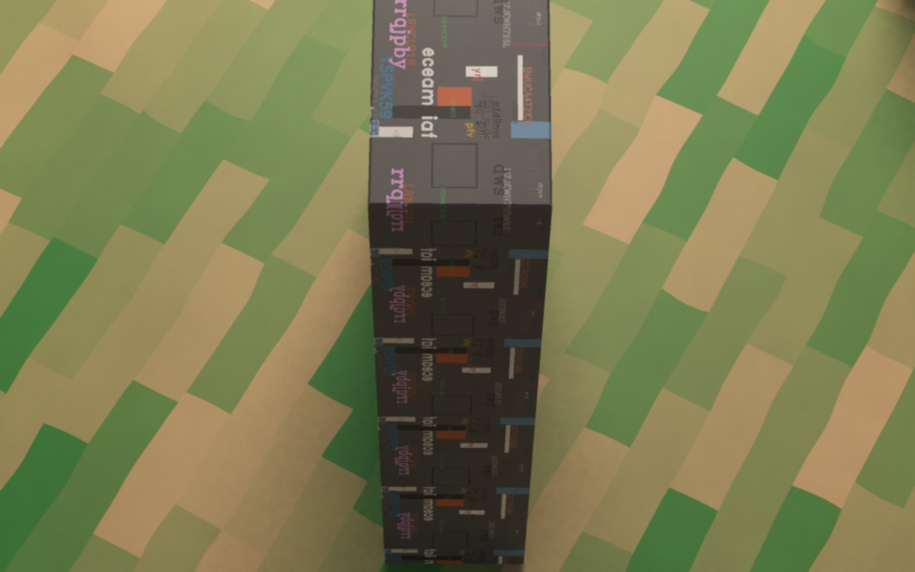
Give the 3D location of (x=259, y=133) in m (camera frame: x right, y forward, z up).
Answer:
(-0.086, 1.126, 0.066)

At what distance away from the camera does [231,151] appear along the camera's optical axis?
112.1 centimetres

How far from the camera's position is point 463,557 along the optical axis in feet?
3.368

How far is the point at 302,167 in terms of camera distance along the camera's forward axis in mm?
1118

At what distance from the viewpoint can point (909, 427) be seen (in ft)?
3.486

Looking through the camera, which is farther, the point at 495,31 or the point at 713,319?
the point at 713,319

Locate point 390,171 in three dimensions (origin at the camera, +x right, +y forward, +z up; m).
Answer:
(-0.020, 0.783, 0.035)

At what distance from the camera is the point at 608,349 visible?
1078 millimetres

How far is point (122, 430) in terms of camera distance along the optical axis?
3.475ft

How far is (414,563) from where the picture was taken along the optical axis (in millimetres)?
1032

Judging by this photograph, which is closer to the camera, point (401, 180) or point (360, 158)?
point (401, 180)

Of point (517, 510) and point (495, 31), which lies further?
point (517, 510)

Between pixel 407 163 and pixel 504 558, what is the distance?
285mm

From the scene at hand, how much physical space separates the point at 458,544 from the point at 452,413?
12.1 cm

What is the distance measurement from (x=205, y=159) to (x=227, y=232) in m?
0.038

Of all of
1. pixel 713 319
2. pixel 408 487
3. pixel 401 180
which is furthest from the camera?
pixel 713 319

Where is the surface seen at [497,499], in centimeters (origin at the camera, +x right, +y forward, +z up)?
(1.5, 97.5, -8.0)

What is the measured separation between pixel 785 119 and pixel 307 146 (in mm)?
208

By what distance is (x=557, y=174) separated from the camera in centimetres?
111.7

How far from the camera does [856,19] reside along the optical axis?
1156mm

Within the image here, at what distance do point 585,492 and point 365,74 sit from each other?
0.720 ft

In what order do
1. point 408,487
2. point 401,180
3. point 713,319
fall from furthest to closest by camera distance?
point 713,319, point 408,487, point 401,180

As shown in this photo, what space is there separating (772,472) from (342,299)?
0.632ft
